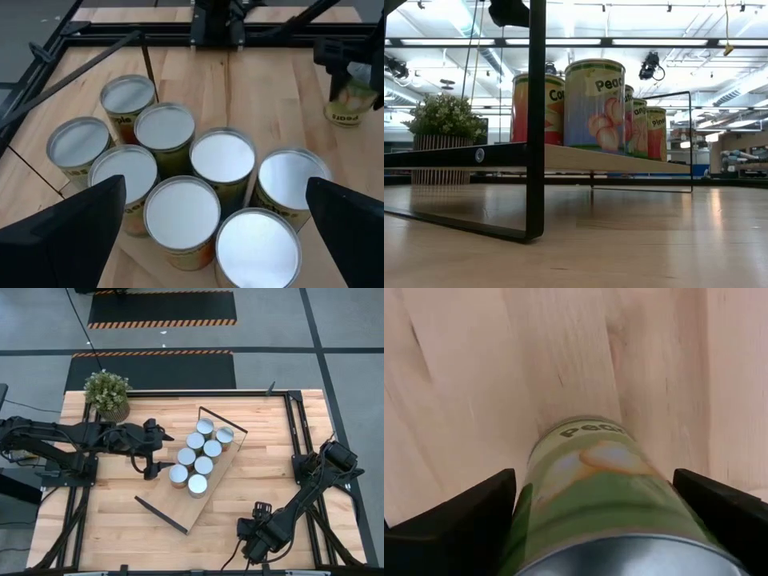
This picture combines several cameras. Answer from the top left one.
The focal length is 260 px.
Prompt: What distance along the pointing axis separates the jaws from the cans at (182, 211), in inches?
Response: Looks like 3.7in.

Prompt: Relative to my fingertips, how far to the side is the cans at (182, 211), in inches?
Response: About 1.0in to the left.

